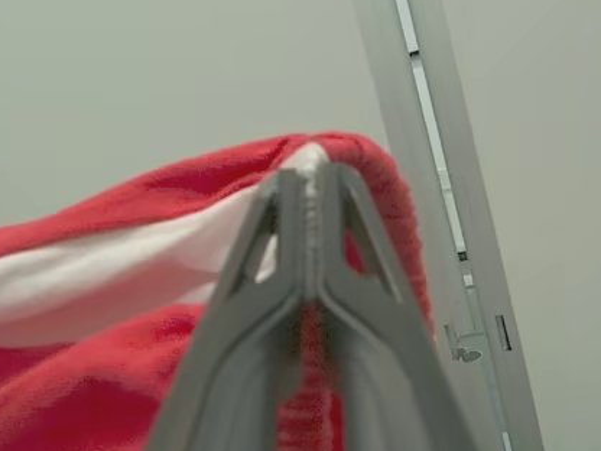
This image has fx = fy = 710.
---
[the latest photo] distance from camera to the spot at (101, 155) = 0.821 m
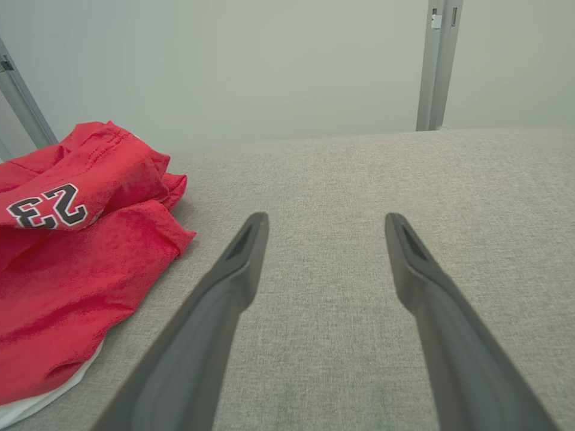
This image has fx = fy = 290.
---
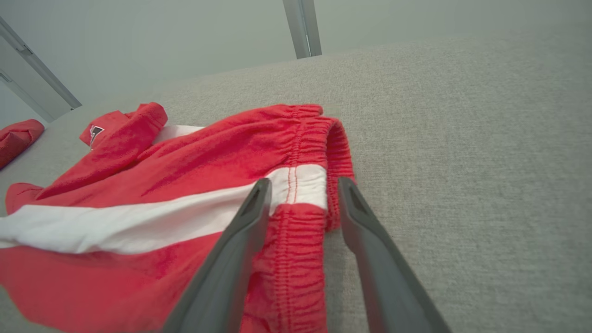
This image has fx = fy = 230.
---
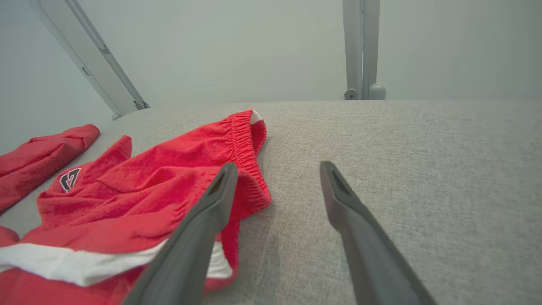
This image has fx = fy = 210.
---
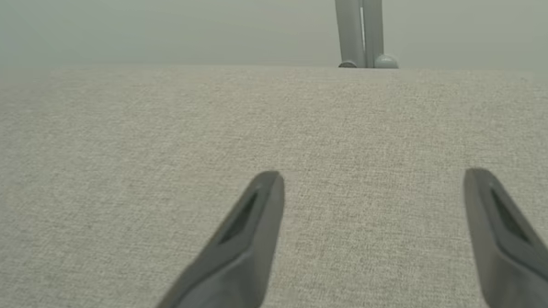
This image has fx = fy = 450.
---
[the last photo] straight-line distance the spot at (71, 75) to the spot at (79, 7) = 0.413 m
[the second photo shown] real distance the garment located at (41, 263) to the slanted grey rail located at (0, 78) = 0.839 m
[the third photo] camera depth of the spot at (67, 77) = 0.841 m
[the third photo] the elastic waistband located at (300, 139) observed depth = 0.127 m
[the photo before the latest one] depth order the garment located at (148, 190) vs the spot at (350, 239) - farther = the garment located at (148, 190)
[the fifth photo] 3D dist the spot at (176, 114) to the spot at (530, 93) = 0.285 m
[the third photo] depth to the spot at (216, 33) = 0.628 m
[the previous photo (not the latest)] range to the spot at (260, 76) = 0.644 m
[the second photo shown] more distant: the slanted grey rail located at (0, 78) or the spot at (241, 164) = the slanted grey rail located at (0, 78)
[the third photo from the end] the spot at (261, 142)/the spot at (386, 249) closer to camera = the spot at (386, 249)
